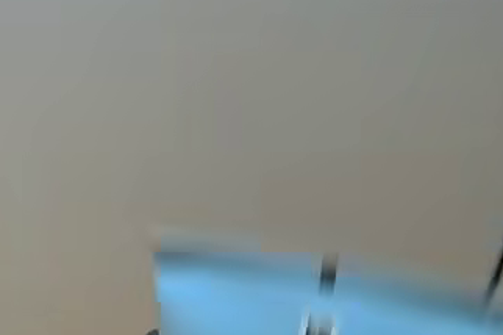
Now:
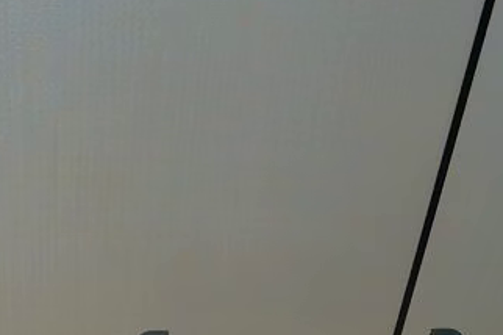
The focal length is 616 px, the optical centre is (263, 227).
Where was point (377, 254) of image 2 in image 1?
[451, 283]
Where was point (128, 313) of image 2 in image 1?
hidden
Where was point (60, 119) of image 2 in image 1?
[166, 143]
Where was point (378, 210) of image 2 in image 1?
[455, 241]
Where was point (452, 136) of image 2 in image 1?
out of view
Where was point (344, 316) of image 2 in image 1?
out of view
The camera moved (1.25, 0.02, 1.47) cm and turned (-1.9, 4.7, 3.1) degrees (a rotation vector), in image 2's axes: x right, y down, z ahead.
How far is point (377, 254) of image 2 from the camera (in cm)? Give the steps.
Same point in image 1: (451, 283)
Lens distortion: small
Without the rotation = (451, 283) rotated by (1.9, -4.7, -3.1) degrees = (399, 253)
Shift in x = 399 - 377 = 22 px
Pixels from centre = 399 - 263 = 136 px
Depth = (focal length * move right - pixels from centre * move ahead) / shift = (616 * 1.25 - 136 * 1.47) / 22 = (770 - 199.92) / 22 = 570.08 / 22 = 25.9 cm
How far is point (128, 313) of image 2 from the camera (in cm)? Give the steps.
Same point in image 1: hidden, so can't triangulate
Estimated depth: about 24.2 cm
